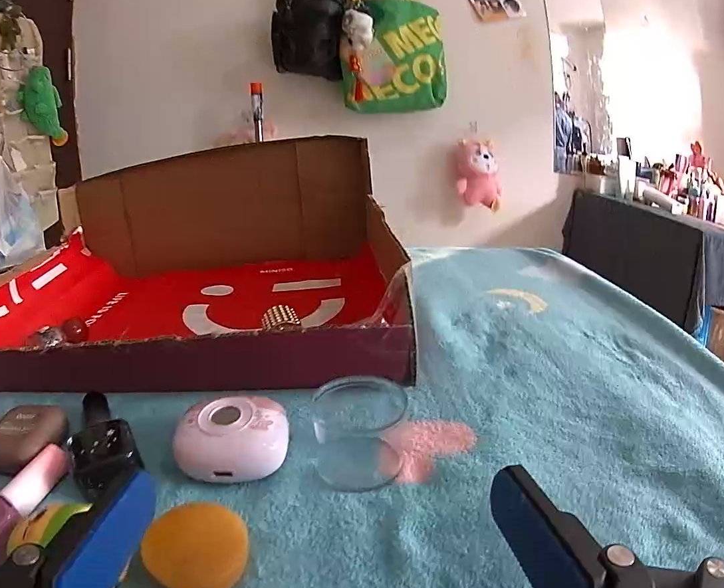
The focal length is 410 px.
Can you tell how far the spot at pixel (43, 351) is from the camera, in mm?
188
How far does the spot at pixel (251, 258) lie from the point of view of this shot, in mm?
451
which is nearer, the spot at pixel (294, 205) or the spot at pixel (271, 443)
spot at pixel (271, 443)
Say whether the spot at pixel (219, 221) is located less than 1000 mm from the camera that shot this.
Yes.
